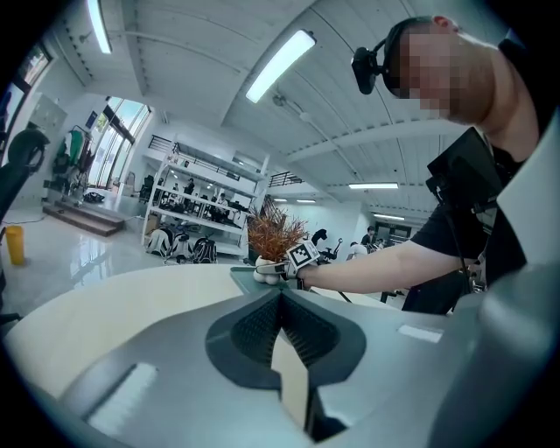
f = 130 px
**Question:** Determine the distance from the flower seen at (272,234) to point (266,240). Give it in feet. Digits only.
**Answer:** 0.1

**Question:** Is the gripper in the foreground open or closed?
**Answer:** Slightly open

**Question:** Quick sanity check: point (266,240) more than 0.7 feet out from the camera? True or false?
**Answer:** true

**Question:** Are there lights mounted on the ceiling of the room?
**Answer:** Yes, there are several elongated lights on the ceiling.

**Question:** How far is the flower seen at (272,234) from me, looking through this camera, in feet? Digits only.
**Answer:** 1.3

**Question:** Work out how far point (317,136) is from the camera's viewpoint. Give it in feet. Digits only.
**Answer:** 7.7

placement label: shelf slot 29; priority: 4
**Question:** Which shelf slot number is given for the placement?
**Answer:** Shelf slot 29

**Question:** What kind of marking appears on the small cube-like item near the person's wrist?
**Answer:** It bears a black and white square marker pattern.

